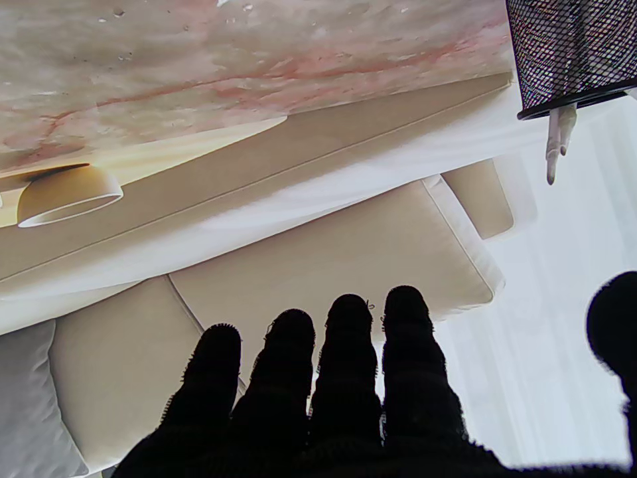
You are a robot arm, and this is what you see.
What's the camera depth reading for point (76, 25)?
203 mm

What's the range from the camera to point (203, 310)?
511 mm

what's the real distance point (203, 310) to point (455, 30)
448 mm

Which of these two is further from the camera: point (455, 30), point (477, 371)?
point (477, 371)

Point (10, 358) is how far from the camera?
476 mm

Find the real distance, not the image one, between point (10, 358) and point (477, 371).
636 mm

